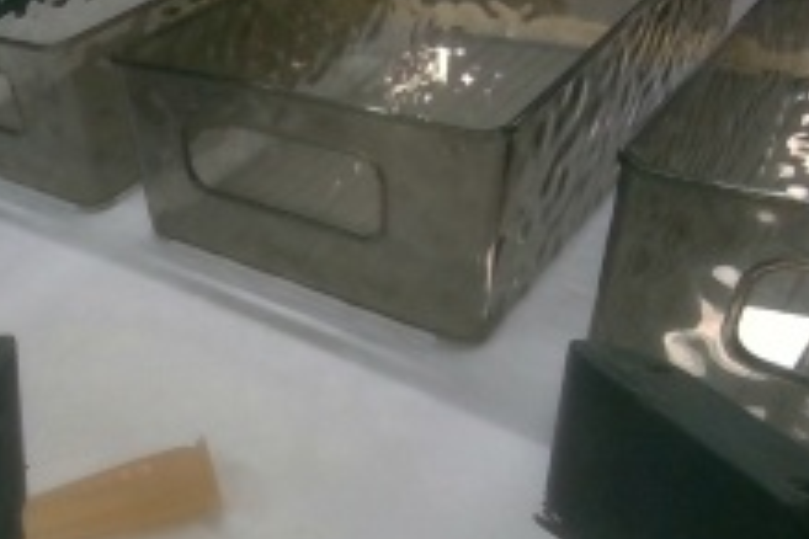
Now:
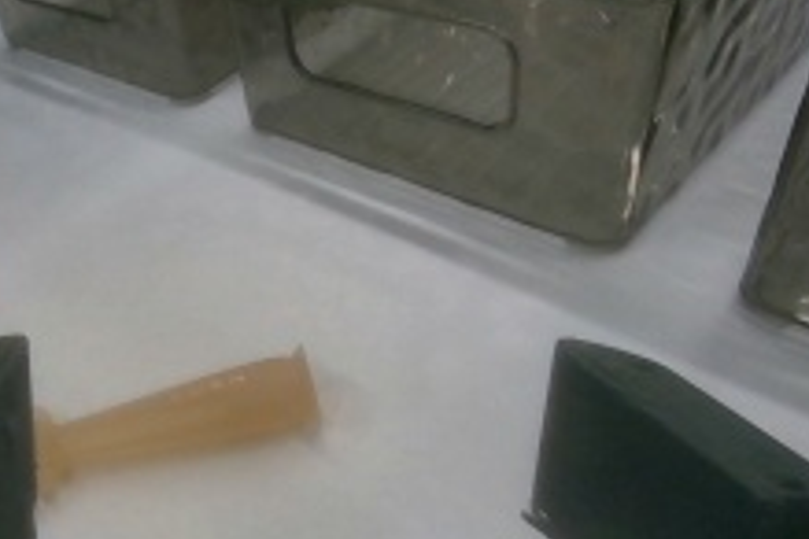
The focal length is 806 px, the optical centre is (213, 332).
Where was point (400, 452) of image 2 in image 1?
[295, 532]
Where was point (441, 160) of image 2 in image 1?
[325, 265]
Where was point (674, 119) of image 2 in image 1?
[518, 232]
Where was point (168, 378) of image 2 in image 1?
[77, 469]
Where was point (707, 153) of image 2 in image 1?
[550, 259]
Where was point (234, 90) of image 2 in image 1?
[137, 198]
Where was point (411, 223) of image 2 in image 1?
[301, 321]
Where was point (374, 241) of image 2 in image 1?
[268, 338]
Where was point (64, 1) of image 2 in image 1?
out of view
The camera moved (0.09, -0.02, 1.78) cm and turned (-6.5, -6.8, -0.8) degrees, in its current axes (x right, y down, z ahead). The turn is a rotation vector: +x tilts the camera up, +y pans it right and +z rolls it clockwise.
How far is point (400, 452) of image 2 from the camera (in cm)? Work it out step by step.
In image 1: (295, 532)
Lens distortion: small
Without the rotation = (295, 532) rotated by (6.5, 6.8, 0.8) degrees = (388, 442)
Shift in x = 388 - 400 = -12 px
Pixels from centre = 388 - 213 = 175 px
Depth = (focal length * move right - pixels from centre * move ahead) / shift = (806 * 0.09 - 175 * 1.78) / (-12) = (72.54 - 311.5) / (-12) = -238.96 / (-12) = 19.9 cm
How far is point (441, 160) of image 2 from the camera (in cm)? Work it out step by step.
In image 1: (325, 265)
Lens distortion: small
Without the rotation = (325, 265) rotated by (6.5, 6.8, 0.8) degrees = (429, 171)
Shift in x = 429 - 441 = -12 px
Pixels from centre = 429 - 213 = 216 px
Depth = (focal length * move right - pixels from centre * move ahead) / shift = (806 * 0.09 - 216 * 1.78) / (-12) = (72.54 - 384.48) / (-12) = -311.94 / (-12) = 26.0 cm
